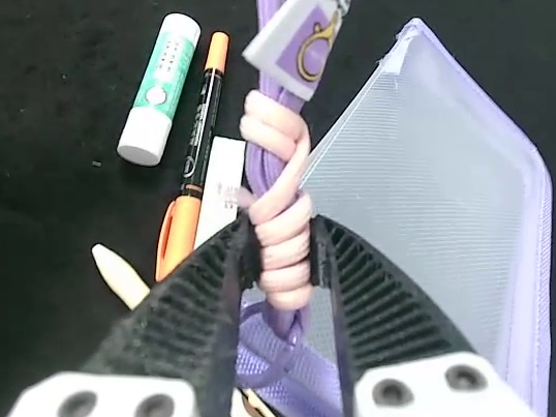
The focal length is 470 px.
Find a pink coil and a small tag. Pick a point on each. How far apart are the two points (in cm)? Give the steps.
Pink coil: pixel (269, 126), depth ≈ 11.4 cm
Small tag: pixel (218, 209), depth ≈ 21.9 cm
Difference across the image ≈ 4.5 cm
Depth difference = 21.9 − 11.4 = 10.5 cm
Straight-line distance = √(difference across the image² + depth difference²) = √(4.5² + 10.5²) = 11.4 cm
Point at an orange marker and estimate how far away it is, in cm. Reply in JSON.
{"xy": [182, 217], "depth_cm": 20.6}
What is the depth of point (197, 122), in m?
0.235
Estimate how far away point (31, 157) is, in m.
0.225
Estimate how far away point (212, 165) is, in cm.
23.0
